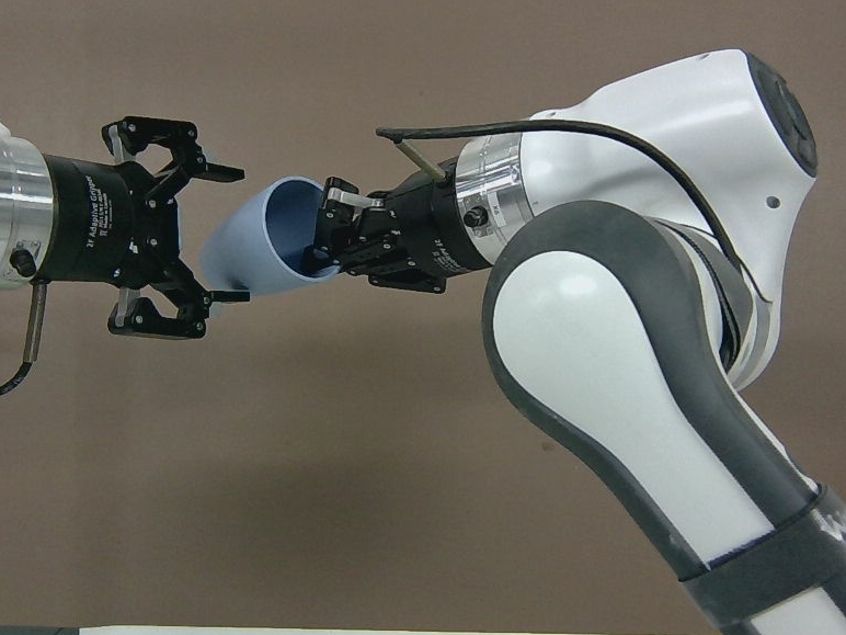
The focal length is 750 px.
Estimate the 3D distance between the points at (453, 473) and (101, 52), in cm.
63.5
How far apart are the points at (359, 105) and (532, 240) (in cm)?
60.1
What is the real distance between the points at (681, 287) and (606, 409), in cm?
5.6
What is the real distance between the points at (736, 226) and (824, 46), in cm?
65.9
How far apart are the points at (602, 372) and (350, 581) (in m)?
0.621
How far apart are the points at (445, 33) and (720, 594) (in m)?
0.732
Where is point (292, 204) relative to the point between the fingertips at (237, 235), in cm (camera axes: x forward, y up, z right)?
1.2, 2.5, 4.0
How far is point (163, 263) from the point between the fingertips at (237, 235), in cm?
8.4
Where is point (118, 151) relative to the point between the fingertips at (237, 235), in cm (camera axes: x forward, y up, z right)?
-7.8, 5.0, -5.9
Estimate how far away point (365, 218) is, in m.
0.500
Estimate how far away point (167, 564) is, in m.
0.821
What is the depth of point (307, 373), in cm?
84.7
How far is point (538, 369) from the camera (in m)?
0.308
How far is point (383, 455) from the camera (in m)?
0.839
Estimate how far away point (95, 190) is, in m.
0.436
